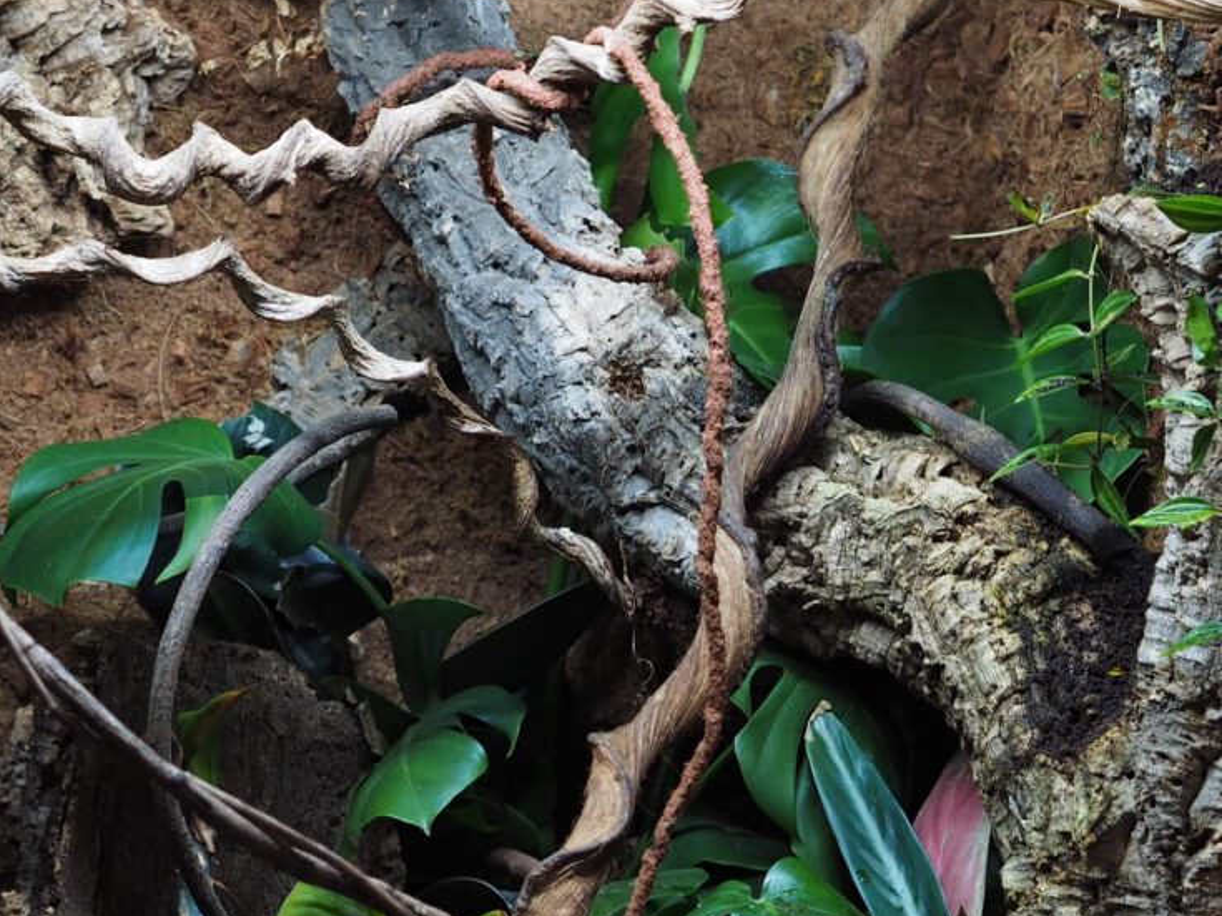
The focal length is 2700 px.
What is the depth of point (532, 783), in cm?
147.0
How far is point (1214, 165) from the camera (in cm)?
128.8
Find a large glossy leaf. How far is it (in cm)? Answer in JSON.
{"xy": [128, 507], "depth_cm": 138.2}
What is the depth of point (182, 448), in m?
1.420
